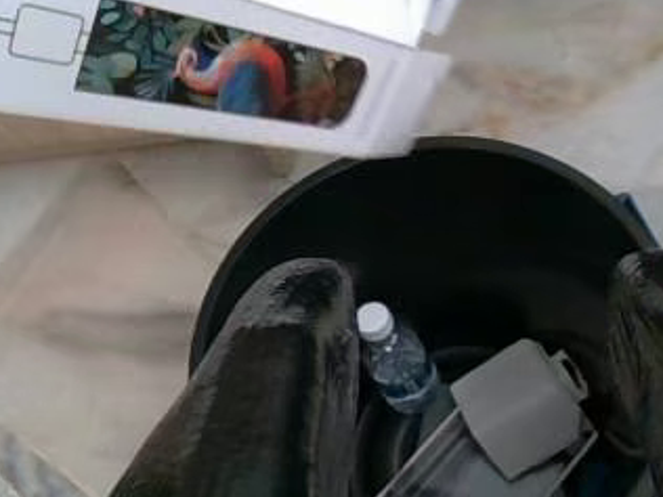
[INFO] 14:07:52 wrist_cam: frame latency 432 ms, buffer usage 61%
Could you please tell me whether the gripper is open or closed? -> The gripper is open.
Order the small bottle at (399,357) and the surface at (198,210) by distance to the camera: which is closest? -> I'd say the small bottle at (399,357).
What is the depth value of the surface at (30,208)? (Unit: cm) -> Around 100.6 centimetres.
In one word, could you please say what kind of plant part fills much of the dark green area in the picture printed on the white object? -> Leaves
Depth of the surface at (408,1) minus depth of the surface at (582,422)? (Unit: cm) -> Around -33.5 centimetres, I think.
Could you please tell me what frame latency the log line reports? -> The log line reports a frame latency of 432 ms.
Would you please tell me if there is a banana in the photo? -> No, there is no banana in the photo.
